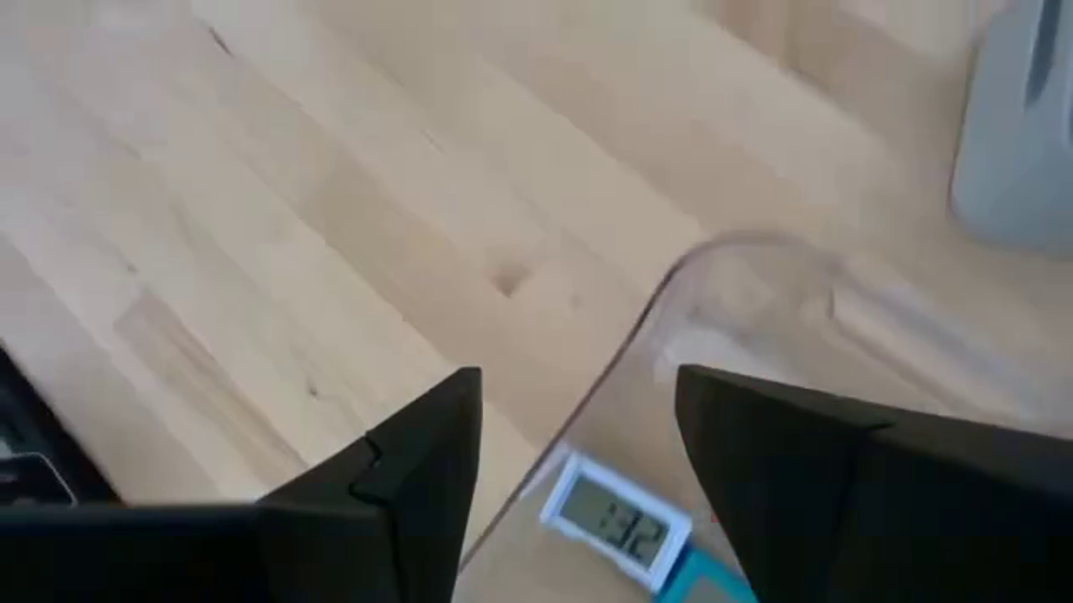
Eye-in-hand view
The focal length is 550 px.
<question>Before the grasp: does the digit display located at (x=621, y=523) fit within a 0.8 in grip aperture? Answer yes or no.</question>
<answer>no</answer>
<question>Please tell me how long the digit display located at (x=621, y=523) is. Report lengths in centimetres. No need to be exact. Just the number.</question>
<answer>6</answer>
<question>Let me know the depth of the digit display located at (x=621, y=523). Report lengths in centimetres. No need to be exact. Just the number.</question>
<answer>25</answer>
